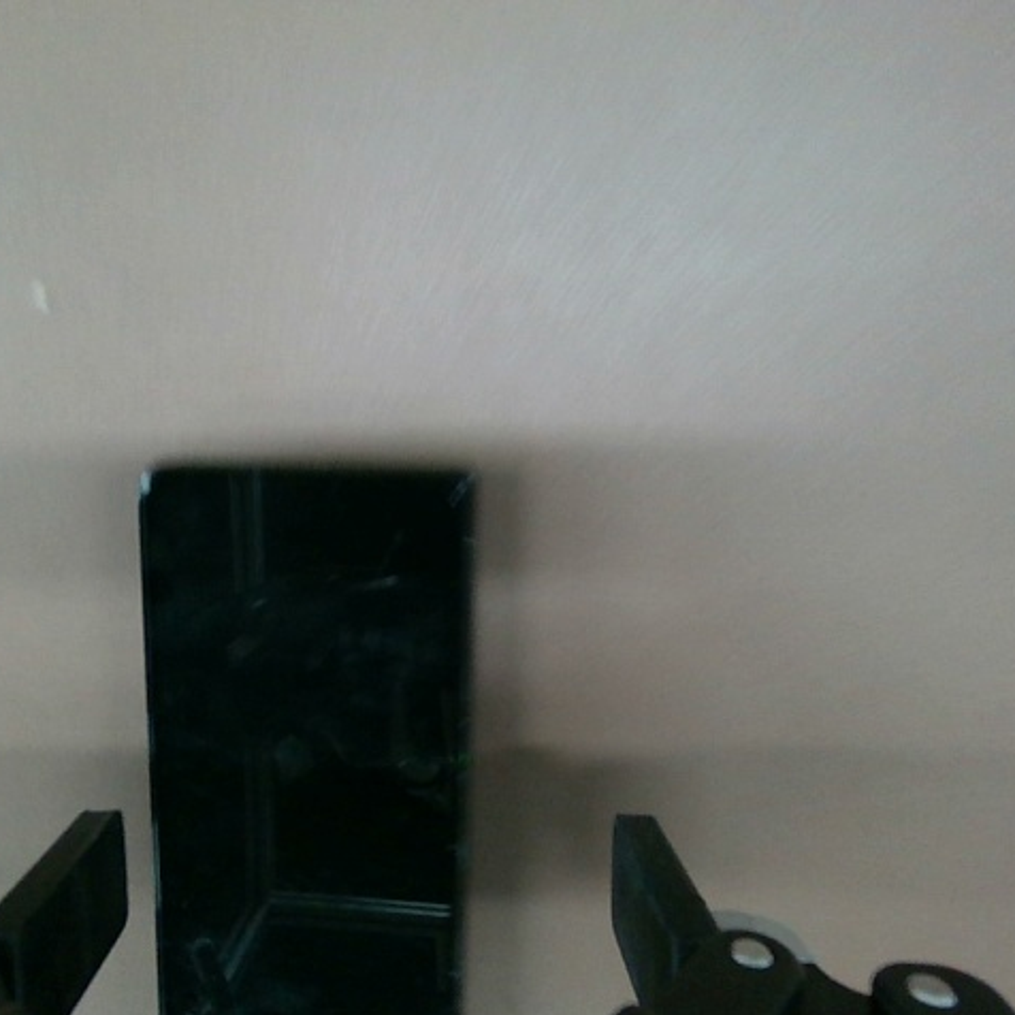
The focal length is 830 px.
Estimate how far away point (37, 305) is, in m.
0.173
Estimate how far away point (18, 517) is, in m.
0.183
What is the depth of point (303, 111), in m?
0.162
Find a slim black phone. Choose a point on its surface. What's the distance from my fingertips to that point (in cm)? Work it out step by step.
Where the fingertips would meet: at (370, 833), depth ≈ 16.4 cm
Slim black phone: at (310, 595), depth ≈ 16.8 cm
Forward = object depth - fingertip depth = 16.8 - 16.4 = 0.4 cm
Right of the fingertips ≈ -1.2 cm
Down from the fingertips ≈ -4.7 cm
Distance = √(forward² + right² + down²) = √(0.4² + (-1.2)² + (-4.7)²) = 4.9 cm
